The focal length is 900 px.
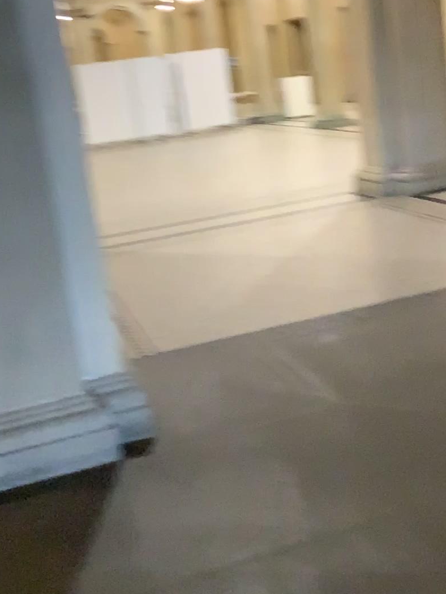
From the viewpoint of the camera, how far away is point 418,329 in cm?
483

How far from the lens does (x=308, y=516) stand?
3.13m

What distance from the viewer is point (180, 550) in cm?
304

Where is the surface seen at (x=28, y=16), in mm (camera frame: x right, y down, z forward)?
(-772, -1114, 3556)

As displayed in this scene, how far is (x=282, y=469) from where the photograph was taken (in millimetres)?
3507

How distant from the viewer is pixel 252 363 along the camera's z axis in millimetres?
4719

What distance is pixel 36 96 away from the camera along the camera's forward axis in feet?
11.6

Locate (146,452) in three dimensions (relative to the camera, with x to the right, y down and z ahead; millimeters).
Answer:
(-315, 647, 3846)

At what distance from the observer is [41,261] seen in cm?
367

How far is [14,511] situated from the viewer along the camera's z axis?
3.48 meters

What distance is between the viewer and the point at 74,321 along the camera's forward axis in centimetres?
385

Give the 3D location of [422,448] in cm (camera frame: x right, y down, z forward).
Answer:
(77, 58, 348)
